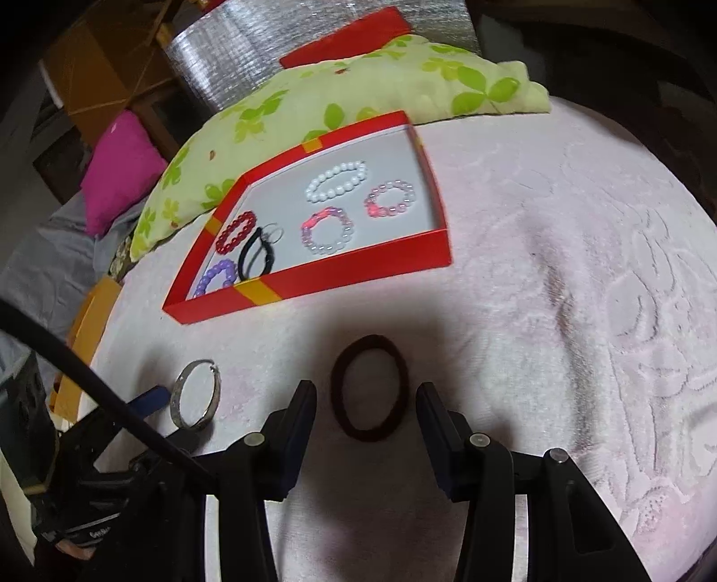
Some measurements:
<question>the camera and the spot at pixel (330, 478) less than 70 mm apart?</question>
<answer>Nope.</answer>
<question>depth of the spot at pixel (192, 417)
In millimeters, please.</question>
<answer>177 mm.</answer>
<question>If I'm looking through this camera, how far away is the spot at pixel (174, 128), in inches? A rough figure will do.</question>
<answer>26 in.</answer>
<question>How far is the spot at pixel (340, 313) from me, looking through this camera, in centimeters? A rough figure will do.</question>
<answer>18 cm.</answer>
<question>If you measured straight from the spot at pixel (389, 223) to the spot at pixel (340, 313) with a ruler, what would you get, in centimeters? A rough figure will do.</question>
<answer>8 cm.</answer>
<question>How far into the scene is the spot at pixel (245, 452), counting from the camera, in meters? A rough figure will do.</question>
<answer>0.07 m.</answer>
